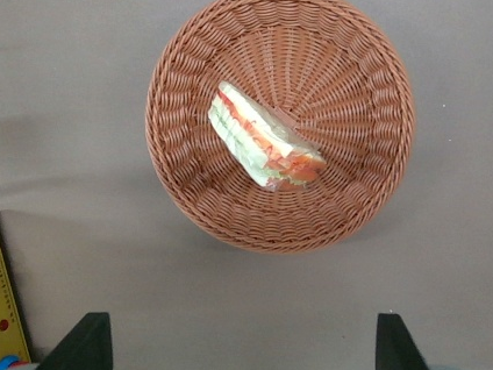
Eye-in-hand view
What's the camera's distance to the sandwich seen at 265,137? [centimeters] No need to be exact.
44 cm
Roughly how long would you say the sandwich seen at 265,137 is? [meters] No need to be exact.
0.14 m
